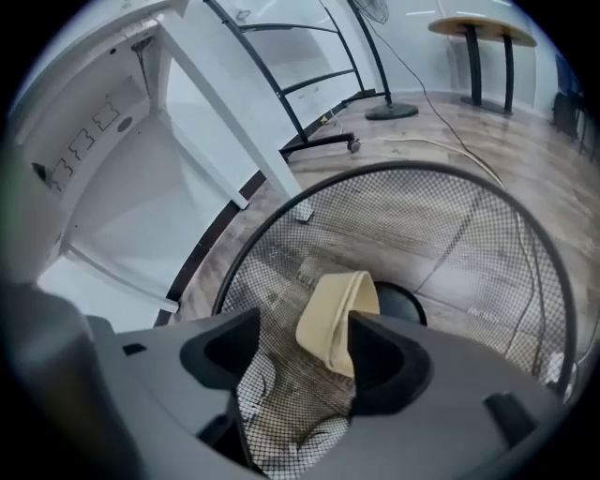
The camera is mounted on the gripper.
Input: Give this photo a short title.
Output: Gripper above a mesh container
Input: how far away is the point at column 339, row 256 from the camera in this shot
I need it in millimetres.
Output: 366 millimeters
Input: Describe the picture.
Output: A gripper holds a beige, cup-like object over a round black mesh container on a wood-look floor, with a white table and a black metal rack nearby.
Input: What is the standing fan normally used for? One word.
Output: Cooling
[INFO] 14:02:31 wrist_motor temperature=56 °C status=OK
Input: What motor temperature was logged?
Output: The logged wrist motor temperature was 56 °C.
